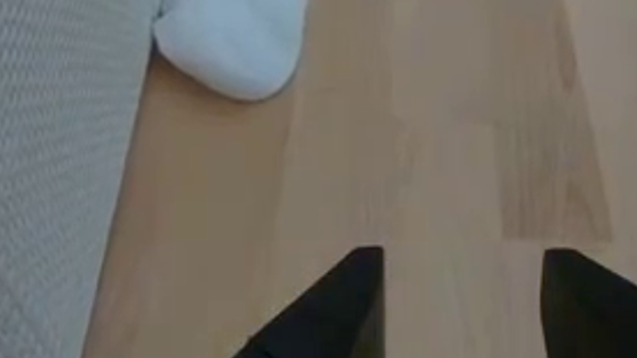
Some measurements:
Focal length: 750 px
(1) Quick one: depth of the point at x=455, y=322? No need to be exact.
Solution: The camera depth at the point at x=455, y=322 is 260 mm.
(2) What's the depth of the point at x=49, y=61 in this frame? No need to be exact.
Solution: In camera coordinates, the point at x=49, y=61 has a depth of 223 mm.
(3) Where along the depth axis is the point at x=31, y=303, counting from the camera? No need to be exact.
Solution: Relative to the camera, the point at x=31, y=303 sits at a depth of 216 mm.
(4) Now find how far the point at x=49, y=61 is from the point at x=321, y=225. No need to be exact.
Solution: The point at x=321, y=225 and the point at x=49, y=61 are 113 mm apart.
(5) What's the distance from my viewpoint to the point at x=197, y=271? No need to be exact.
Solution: The point at x=197, y=271 is at a depth of 275 mm.
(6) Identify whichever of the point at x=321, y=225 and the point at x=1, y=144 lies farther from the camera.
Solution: Of the point at x=321, y=225 and the point at x=1, y=144, the one sitting further away is the point at x=321, y=225.
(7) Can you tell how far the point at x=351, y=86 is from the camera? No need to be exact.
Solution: The range from the camera to the point at x=351, y=86 is 328 mm.
